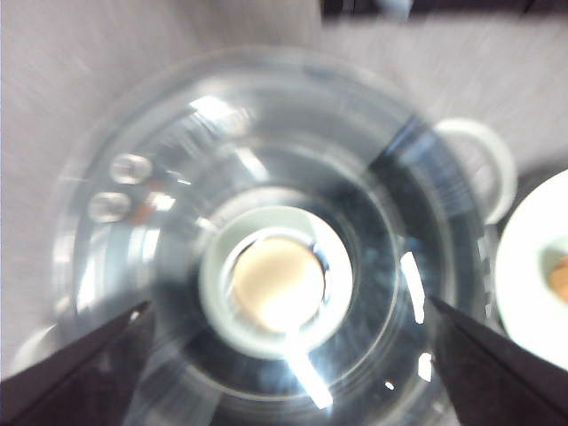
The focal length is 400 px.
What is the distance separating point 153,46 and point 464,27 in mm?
293

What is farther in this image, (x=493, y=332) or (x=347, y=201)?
(x=347, y=201)

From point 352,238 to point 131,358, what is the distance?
23.8cm

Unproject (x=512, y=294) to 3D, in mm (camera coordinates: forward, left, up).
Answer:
(363, -194, -73)

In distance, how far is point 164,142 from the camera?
0.744 feet

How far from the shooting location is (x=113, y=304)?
0.243 meters

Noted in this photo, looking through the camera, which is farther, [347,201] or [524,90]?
[524,90]

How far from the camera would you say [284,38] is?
1.236ft

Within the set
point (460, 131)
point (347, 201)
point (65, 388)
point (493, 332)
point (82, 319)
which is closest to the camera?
point (65, 388)

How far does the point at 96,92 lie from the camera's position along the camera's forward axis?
14.58 inches

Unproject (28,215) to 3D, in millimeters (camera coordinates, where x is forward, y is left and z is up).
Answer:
(360, 237, -2)

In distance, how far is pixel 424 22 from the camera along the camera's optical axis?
38.5 centimetres

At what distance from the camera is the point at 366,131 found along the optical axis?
0.241 meters

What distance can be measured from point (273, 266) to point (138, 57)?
297mm

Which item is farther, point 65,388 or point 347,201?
point 347,201

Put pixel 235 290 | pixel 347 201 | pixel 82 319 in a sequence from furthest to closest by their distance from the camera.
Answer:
pixel 347 201 > pixel 82 319 > pixel 235 290

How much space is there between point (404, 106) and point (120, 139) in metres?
0.157

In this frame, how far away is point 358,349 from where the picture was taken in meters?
0.308

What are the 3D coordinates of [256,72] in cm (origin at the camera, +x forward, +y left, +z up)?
(22.6, 2.2, 7.9)

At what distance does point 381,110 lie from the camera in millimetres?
231

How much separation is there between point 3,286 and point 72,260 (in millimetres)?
191

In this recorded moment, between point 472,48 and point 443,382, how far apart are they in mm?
362

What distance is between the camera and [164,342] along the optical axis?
28.7cm
